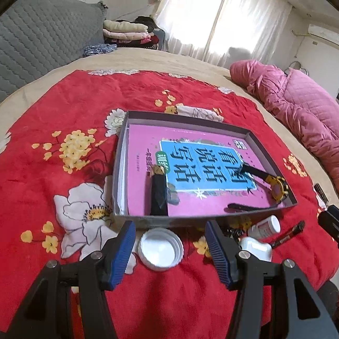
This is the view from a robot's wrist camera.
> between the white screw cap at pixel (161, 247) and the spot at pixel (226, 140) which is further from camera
the spot at pixel (226, 140)
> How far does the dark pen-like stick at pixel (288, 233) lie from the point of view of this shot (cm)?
15.9 cm
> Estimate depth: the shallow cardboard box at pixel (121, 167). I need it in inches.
8.9 in
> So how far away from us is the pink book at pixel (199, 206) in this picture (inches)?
8.4 in
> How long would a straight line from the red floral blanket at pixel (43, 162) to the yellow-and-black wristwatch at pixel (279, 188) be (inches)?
16.0 in
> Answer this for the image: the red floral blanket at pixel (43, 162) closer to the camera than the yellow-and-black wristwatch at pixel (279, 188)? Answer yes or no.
yes
